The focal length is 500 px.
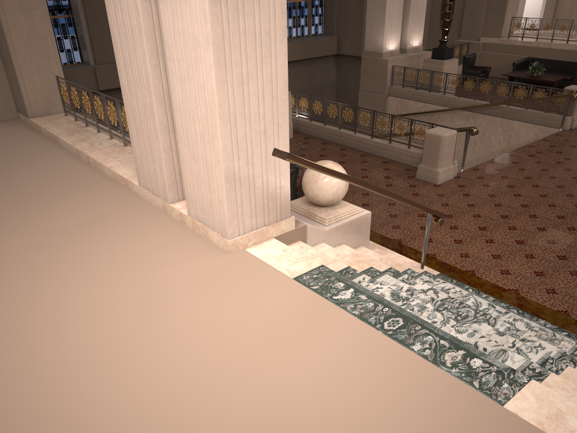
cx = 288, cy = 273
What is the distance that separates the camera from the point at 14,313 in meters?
3.61

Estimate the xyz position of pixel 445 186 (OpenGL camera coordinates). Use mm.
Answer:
(2575, 1425, -8116)

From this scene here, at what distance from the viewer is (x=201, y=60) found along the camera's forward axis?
362 centimetres

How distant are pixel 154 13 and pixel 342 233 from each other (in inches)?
104

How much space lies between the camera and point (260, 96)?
3.89 metres

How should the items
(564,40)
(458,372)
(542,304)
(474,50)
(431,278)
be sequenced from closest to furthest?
(458,372)
(431,278)
(542,304)
(564,40)
(474,50)

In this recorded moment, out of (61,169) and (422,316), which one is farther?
(61,169)

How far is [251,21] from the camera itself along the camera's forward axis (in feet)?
11.8

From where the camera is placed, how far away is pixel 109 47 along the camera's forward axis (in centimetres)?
1533

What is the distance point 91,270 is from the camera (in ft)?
13.5

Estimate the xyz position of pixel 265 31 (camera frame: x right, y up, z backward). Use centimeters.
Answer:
(-17, 180, -370)

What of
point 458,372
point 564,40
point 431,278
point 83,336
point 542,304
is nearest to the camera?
point 458,372

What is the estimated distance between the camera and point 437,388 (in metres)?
2.88

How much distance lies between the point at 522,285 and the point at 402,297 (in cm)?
237

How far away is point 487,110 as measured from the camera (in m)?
11.9

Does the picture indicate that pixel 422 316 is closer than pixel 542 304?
Yes

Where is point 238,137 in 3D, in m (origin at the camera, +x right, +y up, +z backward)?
(-0.39, 1.07, -3.92)

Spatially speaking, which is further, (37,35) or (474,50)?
(474,50)

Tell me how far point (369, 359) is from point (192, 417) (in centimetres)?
113

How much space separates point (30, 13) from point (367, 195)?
5822 millimetres

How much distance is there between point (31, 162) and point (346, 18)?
17.3 meters

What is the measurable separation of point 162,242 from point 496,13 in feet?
51.7

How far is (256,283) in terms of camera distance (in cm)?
389
